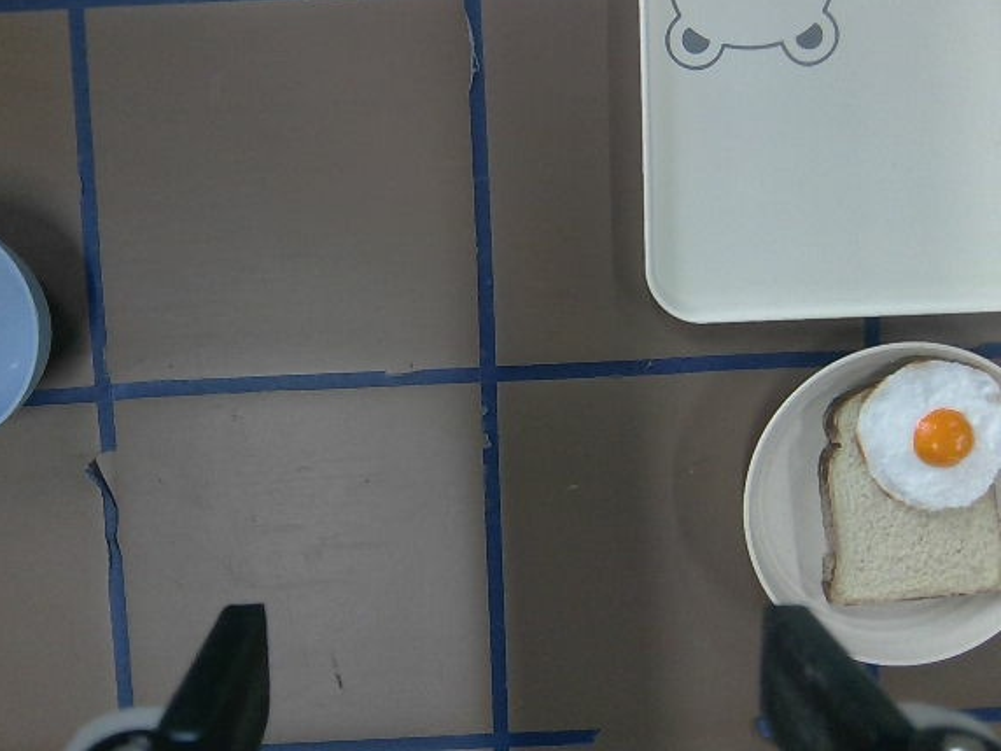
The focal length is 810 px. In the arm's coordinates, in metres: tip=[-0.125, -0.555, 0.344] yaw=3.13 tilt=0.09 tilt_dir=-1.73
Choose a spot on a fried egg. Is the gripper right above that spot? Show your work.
Fried egg: pixel (928, 426)
Spot straight below the gripper: (463, 412)
Gap right in the image ≈ 0.273 m
Gap up in the image ≈ -0.012 m
Image right, in the arm's axes = (cos(yaw), sin(yaw)) = (cos(3.13), sin(3.13)) = (-1.000, 0.012)
Image up, in the arm's axes = (-sin(yaw), cos(yaw)) = (-0.012, -1.000)
Move = gap right * image right + gap up * image up = 0.273 * (-1.000, 0.012) + (-0.012) * (-0.012, -1.000) = (-0.273, 0.015) m
Target = tip + move = (-0.125, -0.555) + (-0.273, 0.015) = (-0.398, -0.540) m
Length of the move = sqrt((-0.273)^2 + 0.015^2) = 0.273 m
Lined up (within 0.02 m)? 0.273 >= 0.02, so no
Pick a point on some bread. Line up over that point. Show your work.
Bread: pixel (893, 550)
Spot straight below the gripper: (463, 412)
Gap right in the image ≈ 0.258 m
Gap up in the image ≈ -0.089 m
Image right, in the arm's axes = (cos(yaw), sin(yaw)) = (cos(3.13), sin(3.13)) = (-1.000, 0.012)
Image up, in the arm's axes = (-sin(yaw), cos(yaw)) = (-0.012, -1.000)
Move = gap right * image right + gap up * image up = 0.258 * (-1.000, 0.012) + (-0.089) * (-0.012, -1.000) = (-0.257, 0.092) m
Target = tip + move = (-0.125, -0.555) + (-0.257, 0.092) = (-0.382, -0.463) m
Length of the move = sqrt((-0.257)^2 + 0.092^2) = 0.273 m
Lined up before the move (within 0.02 m)? 0.273 >= 0.02, so no
